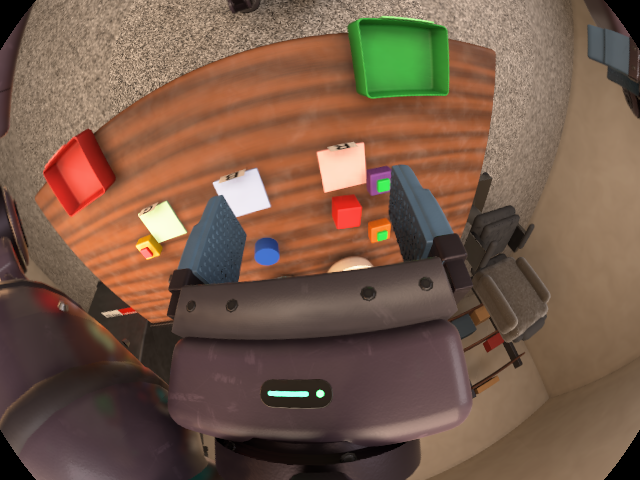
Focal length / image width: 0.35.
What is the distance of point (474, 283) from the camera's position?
1.380m

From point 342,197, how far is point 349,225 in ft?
0.194

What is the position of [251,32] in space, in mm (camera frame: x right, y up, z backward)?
(-323, 979, -699)

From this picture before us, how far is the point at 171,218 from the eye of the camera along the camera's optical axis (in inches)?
15.68

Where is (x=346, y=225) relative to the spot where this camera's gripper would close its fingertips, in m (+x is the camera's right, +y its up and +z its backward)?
(0.060, 0.008, -0.322)

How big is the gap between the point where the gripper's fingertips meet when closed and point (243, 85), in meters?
0.285

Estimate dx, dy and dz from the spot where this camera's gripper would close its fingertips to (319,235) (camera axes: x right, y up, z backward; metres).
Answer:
(0.005, -0.011, -0.395)

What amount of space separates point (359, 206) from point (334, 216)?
5.9cm

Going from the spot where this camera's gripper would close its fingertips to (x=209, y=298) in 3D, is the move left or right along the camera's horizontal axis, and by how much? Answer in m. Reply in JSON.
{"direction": "left", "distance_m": 0.032}

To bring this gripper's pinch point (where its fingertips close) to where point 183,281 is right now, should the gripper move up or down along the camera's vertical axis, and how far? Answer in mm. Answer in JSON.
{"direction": "down", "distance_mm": 39}

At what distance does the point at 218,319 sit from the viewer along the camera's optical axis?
6.4 centimetres

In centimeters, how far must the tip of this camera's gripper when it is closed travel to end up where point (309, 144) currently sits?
28.2

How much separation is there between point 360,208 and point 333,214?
0.209ft

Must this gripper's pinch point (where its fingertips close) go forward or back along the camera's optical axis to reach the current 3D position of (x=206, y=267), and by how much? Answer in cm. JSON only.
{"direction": "back", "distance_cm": 3.4}

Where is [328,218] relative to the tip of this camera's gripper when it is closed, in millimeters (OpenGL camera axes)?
(25, 26, -365)

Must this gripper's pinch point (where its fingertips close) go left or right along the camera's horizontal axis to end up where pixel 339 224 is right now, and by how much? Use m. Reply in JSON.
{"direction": "right", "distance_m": 0.045}

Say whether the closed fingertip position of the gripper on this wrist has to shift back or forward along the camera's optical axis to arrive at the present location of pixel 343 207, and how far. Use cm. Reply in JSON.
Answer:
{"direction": "forward", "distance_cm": 29.7}

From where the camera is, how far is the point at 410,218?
9.4 centimetres

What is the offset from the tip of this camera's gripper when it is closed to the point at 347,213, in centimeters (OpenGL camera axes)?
(5.9, 3.0, -30.1)

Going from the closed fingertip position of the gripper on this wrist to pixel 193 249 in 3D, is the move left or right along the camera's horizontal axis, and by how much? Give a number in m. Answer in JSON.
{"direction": "left", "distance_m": 0.054}
